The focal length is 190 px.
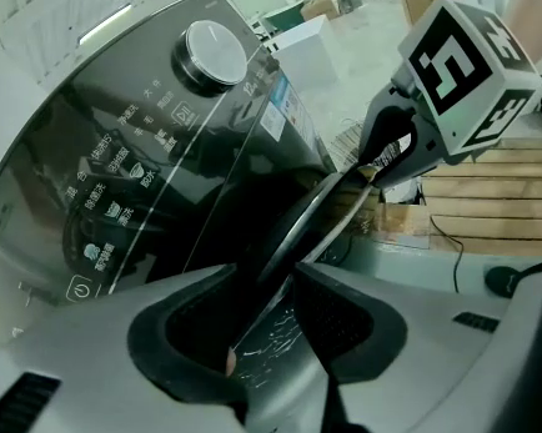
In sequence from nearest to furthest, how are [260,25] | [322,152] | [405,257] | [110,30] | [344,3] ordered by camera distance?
[110,30] → [322,152] → [405,257] → [344,3] → [260,25]

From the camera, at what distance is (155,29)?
0.085 metres

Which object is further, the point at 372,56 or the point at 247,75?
the point at 372,56

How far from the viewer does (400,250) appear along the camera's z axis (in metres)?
0.725

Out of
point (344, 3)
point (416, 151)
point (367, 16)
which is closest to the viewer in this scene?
point (416, 151)

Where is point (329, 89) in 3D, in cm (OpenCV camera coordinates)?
(65.5, -135.6, 170.6)

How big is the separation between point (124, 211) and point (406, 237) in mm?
915

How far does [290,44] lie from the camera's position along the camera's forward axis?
54.85 inches

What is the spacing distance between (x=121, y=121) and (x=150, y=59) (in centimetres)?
5.3

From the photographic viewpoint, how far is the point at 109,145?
0.284 ft

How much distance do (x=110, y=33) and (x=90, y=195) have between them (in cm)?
11.4

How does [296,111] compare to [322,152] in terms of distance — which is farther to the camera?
[322,152]

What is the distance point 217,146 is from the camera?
0.145m

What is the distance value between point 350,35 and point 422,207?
9.670 feet

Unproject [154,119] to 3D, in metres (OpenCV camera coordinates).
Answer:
(-0.080, -0.063, 0.104)

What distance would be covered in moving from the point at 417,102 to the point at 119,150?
0.230 m

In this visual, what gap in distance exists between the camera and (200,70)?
0.110 m

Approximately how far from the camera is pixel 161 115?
10.7 centimetres

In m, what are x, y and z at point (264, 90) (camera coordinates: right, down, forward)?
(-0.007, -0.138, 0.178)

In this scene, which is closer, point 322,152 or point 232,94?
point 232,94

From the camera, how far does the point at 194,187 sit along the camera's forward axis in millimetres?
134

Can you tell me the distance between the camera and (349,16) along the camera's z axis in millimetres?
2162

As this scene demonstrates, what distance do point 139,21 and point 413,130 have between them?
0.255 metres
